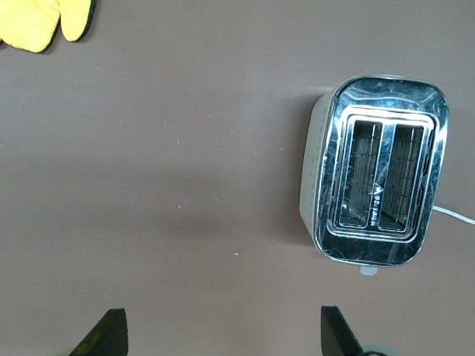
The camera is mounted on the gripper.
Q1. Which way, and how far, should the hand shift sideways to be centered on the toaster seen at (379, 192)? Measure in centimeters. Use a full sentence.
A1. The lateral move that lines the hand up with the toaster seen at (379, 192) is 18.6cm to the right.

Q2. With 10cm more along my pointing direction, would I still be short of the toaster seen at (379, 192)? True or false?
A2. true

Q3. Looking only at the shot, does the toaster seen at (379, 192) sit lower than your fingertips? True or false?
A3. False.

